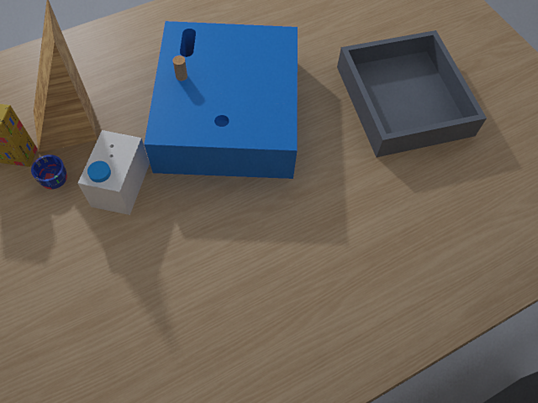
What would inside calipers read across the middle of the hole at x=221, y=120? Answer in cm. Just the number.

1.9

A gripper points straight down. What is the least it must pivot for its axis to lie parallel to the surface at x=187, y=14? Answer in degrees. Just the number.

90

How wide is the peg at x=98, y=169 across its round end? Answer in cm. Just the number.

2.7

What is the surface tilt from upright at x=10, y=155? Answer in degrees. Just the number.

0

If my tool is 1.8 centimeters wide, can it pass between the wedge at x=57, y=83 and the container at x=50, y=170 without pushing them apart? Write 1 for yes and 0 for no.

1

